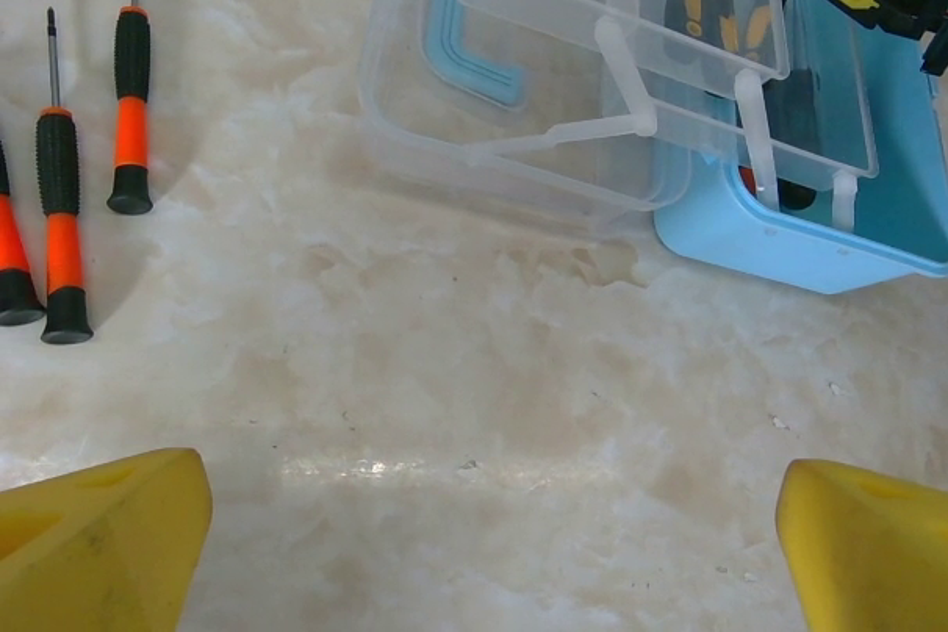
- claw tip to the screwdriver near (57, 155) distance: 23.2 cm.
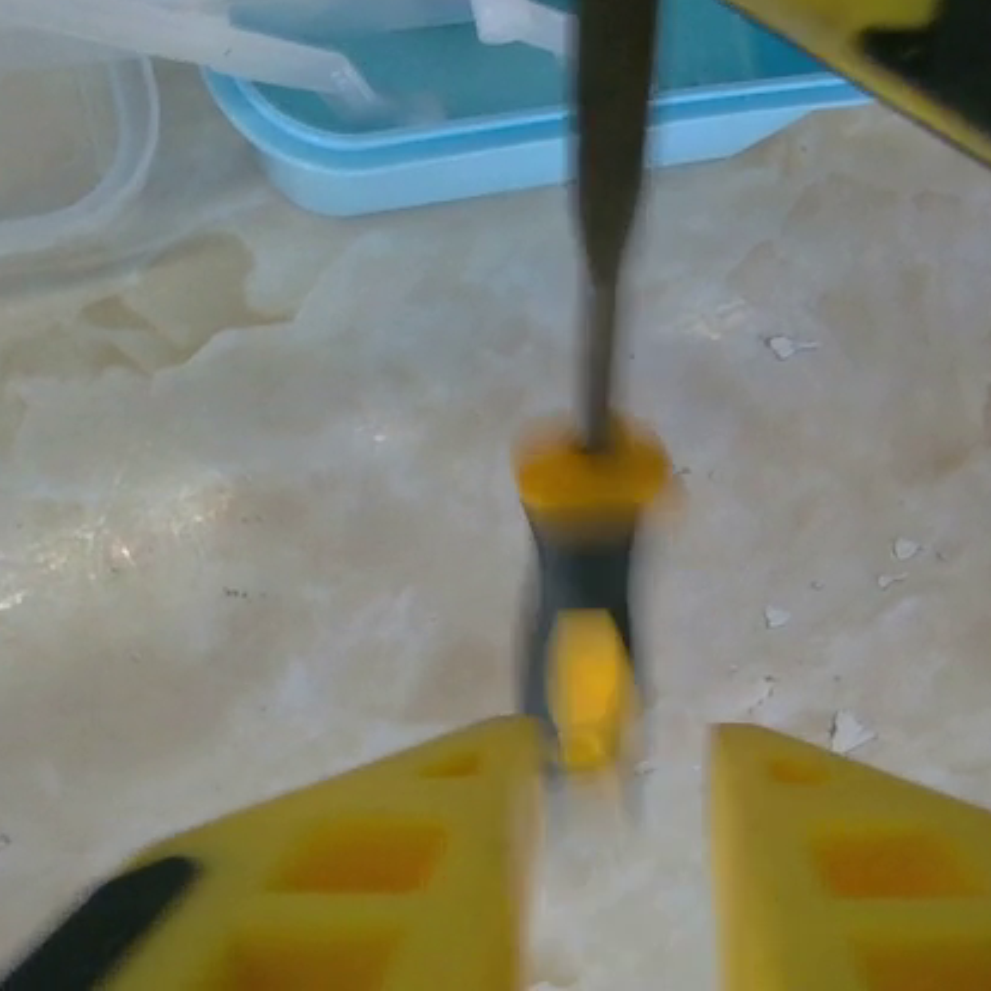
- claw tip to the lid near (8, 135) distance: 20.7 cm.
